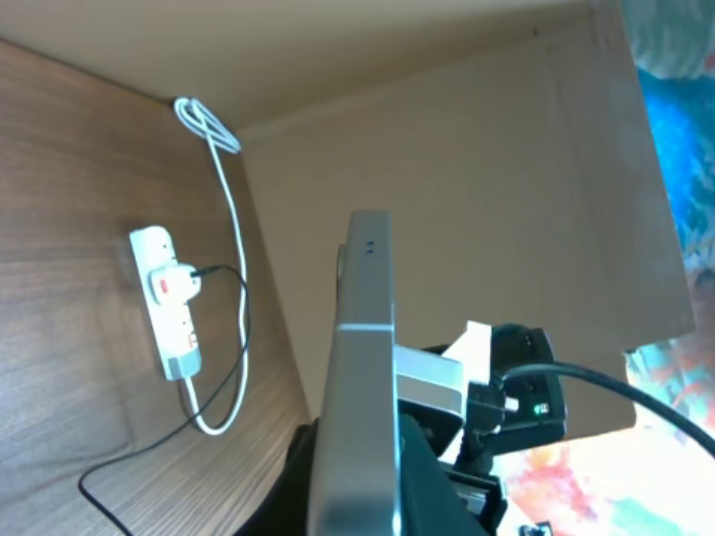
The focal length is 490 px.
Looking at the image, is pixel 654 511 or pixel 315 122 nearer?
pixel 315 122

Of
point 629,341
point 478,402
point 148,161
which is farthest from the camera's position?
point 629,341

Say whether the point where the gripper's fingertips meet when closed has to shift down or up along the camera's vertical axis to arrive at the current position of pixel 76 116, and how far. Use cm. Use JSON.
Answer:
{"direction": "up", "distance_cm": 21.6}

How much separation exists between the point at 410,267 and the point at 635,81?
539mm

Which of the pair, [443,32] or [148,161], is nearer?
[148,161]

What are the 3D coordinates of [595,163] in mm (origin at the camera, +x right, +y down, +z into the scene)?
(446, -197, 891)

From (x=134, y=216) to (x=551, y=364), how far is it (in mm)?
576

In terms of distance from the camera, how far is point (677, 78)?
7.374 ft

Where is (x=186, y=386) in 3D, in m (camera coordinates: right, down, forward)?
(-0.233, 0.162, 0.663)

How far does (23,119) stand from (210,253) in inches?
13.65

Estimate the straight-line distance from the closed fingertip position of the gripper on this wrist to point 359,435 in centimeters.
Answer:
2.9

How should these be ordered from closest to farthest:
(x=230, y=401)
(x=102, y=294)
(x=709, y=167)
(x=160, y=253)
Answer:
(x=102, y=294) → (x=160, y=253) → (x=230, y=401) → (x=709, y=167)

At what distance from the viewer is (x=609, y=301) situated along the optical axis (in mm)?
909

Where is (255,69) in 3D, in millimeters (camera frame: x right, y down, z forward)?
(-159, -311, 757)

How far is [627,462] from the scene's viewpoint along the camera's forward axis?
235.2 cm

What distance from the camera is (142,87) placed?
0.713 meters

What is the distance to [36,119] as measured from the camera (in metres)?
0.529

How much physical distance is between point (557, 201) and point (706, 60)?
6.568ft

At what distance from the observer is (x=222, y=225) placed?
2.882ft

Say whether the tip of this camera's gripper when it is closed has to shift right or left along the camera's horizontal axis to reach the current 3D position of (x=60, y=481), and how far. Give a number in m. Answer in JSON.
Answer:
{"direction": "left", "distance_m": 0.280}

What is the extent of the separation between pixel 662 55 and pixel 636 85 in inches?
71.49

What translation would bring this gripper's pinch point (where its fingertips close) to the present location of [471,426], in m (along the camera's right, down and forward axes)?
(0.044, 0.030, 0.097)

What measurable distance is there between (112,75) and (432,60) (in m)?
0.549

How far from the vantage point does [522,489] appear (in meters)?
2.458

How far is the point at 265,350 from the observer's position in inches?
36.43

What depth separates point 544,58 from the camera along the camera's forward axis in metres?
0.893

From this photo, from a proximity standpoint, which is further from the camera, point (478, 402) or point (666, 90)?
point (666, 90)
